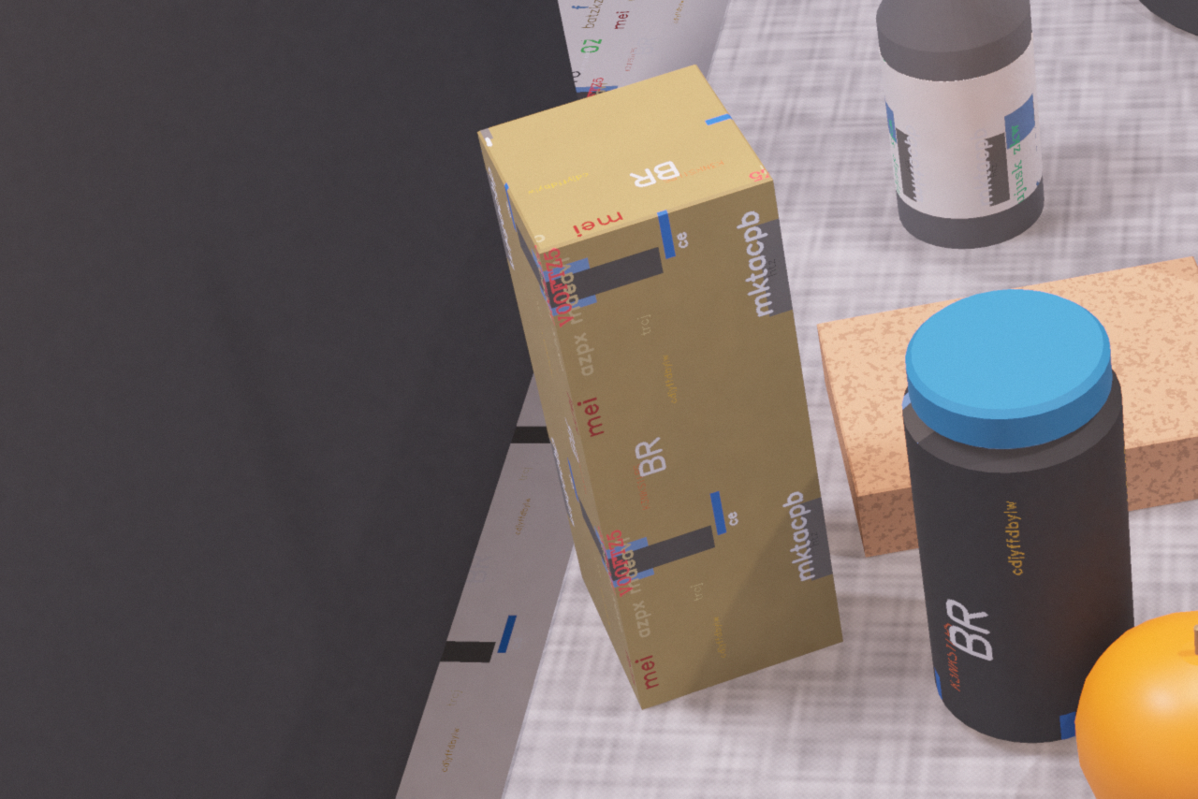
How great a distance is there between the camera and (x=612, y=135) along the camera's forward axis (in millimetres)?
786

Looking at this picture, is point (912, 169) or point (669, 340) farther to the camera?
point (912, 169)

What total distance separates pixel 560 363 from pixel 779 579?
11.9 cm

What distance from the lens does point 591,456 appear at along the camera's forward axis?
2.612ft

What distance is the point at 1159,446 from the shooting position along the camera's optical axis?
88.2 cm

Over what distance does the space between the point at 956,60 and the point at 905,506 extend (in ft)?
0.61

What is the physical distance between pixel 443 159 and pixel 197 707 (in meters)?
0.55

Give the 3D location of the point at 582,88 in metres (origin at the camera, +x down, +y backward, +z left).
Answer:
(-0.279, -2.348, 0.015)

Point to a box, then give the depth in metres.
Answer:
[668,379], 0.787 metres

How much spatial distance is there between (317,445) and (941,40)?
0.70m

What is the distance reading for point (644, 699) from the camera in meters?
0.86

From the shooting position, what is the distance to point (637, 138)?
2.568ft

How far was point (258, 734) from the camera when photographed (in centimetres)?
148.9

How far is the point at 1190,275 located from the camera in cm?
94.6

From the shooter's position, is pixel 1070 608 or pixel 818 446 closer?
pixel 1070 608

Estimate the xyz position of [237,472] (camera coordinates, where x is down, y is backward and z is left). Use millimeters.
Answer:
(40, -1460, 202)

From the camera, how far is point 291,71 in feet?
5.06

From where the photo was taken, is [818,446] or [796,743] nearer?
[796,743]
